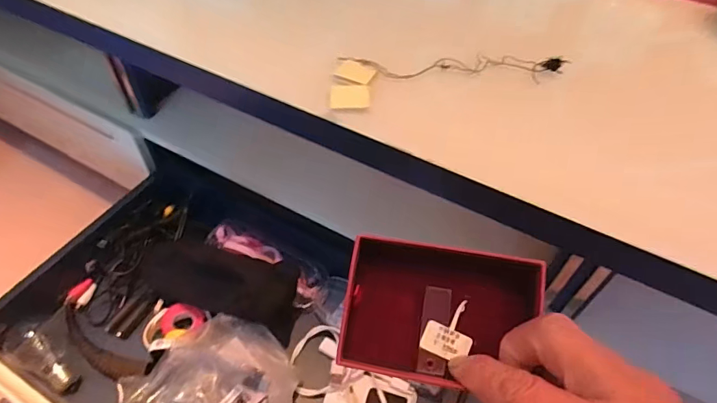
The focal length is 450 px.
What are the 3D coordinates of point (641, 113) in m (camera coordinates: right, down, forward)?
(0.359, -0.112, 0.567)

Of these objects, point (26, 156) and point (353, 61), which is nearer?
point (353, 61)

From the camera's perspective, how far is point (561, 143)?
0.608 metres

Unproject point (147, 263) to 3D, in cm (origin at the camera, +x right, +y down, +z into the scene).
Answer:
(-27.9, 8.2, 59.4)

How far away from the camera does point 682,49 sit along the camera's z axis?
50.6cm

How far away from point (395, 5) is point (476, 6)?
0.124 meters

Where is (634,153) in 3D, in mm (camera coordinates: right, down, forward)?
(374, -66, 608)

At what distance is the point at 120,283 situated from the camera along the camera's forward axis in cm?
57.7

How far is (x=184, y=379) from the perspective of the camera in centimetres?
48.0

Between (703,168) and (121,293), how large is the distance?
0.802 meters

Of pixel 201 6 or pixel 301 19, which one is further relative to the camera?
pixel 201 6

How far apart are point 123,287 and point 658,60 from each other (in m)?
0.713

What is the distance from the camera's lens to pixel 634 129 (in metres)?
0.579

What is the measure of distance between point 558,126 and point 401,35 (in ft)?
0.921

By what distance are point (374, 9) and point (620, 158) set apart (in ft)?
1.401

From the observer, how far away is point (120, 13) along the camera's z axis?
873 millimetres

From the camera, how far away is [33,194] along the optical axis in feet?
2.856

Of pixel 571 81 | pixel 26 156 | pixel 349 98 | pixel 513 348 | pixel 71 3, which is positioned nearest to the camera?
pixel 513 348

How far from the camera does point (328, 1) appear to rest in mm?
739

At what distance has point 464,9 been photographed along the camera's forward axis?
25.69 inches

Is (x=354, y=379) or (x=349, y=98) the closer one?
(x=349, y=98)

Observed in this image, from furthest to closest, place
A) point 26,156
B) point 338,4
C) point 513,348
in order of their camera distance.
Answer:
point 26,156 → point 338,4 → point 513,348

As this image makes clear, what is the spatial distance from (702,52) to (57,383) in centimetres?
79.9
